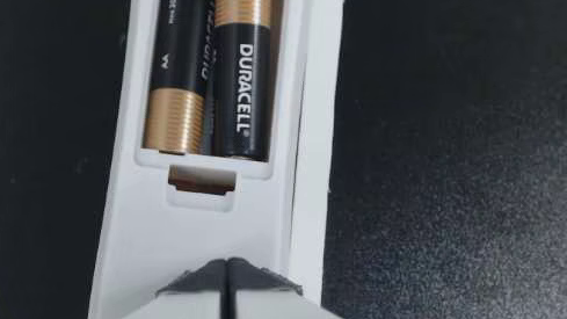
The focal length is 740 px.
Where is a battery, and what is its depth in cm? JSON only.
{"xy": [184, 56], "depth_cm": 17.8}
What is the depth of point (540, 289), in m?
0.202
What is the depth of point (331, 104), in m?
0.204
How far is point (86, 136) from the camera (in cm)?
20.1
